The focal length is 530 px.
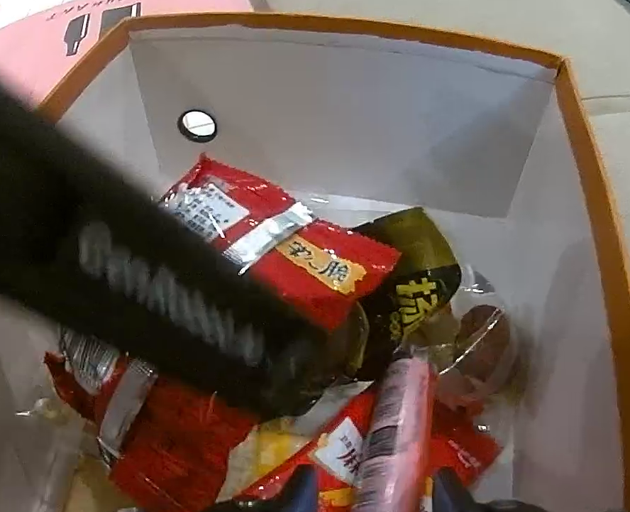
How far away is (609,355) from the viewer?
0.425 ft

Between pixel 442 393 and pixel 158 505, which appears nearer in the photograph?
pixel 158 505

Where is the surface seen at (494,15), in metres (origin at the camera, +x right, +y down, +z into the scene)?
(0.164, -0.242, 0.462)

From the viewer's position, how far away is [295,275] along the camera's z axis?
0.169 metres

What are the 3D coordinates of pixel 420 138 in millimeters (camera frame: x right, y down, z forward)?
(50, -59, 256)

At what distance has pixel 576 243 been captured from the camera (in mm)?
168

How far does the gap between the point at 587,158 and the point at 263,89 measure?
0.152 m

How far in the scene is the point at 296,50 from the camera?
0.230 metres

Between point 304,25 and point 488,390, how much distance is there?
17.3 centimetres

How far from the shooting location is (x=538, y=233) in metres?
0.214

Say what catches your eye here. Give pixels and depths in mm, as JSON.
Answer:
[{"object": "pink sausage stick", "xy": [393, 449], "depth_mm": 159}, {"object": "box", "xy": [598, 214], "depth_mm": 152}, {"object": "red packet", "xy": [285, 236], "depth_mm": 177}]

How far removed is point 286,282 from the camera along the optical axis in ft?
0.545

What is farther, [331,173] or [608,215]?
[331,173]

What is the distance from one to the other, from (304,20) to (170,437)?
175mm

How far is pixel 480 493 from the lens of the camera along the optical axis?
189 mm

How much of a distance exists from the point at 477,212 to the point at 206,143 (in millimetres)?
152

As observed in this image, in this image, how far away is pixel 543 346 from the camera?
18.4cm

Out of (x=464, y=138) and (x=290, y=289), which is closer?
(x=290, y=289)
